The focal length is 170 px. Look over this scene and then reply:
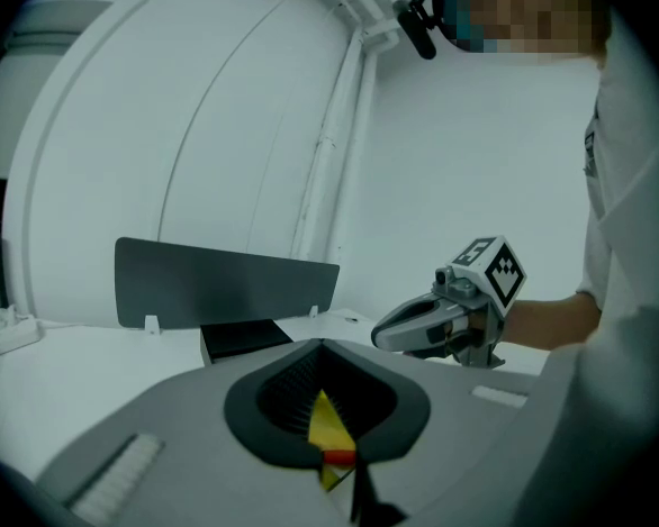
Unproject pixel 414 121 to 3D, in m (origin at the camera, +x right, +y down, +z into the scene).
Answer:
(0.559, -0.899, 0.829)

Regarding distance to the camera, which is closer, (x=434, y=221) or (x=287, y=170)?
(x=287, y=170)

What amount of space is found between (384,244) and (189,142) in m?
0.972

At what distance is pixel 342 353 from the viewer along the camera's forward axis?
87mm

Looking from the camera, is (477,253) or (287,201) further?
(287,201)

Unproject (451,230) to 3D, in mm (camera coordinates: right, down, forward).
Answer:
(593, -152, 722)

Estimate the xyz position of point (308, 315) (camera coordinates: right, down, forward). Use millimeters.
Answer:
(-92, 233, 741)

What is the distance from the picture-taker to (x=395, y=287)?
87.3cm

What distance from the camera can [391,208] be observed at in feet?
2.991

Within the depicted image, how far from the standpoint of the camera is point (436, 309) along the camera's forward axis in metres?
0.179

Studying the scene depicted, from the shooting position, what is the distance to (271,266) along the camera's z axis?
543mm

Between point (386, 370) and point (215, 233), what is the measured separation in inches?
24.13

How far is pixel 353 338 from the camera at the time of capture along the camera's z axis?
64.7cm

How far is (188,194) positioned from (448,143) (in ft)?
4.061

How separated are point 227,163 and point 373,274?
866mm

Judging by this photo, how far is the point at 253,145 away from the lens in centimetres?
50.7

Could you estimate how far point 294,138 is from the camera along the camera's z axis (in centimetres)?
61.4

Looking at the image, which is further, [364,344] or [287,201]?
[287,201]

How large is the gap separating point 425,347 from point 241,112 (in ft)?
2.637

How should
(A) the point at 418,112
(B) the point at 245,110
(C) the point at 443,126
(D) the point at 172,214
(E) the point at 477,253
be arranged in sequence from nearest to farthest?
(E) the point at 477,253, (D) the point at 172,214, (B) the point at 245,110, (C) the point at 443,126, (A) the point at 418,112

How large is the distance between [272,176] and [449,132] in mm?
1011

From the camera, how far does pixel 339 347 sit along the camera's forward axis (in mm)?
97

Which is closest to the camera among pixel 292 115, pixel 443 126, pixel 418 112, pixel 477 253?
pixel 477 253
